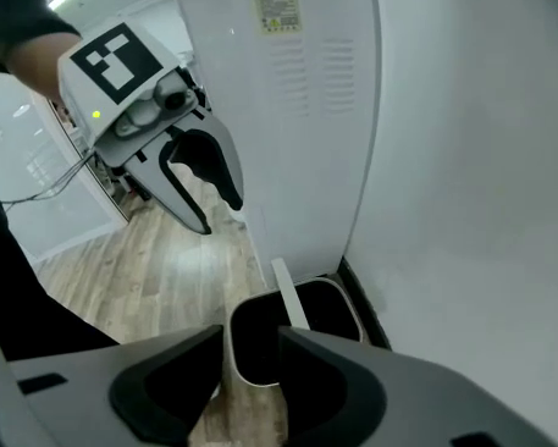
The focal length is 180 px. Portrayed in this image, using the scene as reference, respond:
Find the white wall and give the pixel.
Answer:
[496,200]

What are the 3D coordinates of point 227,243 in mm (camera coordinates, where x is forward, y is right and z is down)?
(860, -246, 96)

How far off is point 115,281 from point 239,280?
0.711 m

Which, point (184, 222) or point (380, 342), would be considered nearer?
point (184, 222)

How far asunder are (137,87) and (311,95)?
0.246 m

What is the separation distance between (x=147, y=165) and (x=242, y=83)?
18.5 centimetres

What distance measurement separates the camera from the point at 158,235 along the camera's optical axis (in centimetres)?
96.0

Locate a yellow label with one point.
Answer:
[279,7]

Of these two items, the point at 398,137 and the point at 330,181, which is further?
the point at 330,181

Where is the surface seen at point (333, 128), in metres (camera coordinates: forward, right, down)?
(0.309, 0.099, -0.166)

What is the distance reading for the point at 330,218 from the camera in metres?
0.468

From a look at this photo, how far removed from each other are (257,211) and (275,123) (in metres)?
0.179

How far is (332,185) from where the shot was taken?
0.396 metres

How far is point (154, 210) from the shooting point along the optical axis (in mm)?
1158

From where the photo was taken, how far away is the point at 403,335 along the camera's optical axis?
13.86 inches

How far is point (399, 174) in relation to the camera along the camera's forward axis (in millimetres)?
302

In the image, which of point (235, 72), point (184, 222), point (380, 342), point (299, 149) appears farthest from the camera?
point (380, 342)

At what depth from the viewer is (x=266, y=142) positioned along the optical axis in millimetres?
295

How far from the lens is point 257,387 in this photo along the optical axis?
0.431 meters
